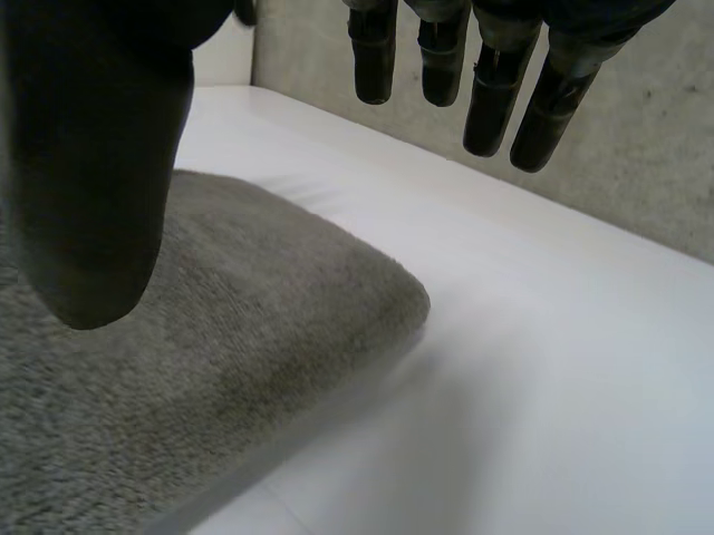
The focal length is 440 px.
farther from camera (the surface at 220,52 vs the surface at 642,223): the surface at 220,52
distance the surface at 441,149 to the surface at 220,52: 441 mm
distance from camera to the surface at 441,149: 675 mm
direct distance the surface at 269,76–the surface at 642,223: 688 mm
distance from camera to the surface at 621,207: 545 mm
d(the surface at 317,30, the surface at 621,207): 559 mm
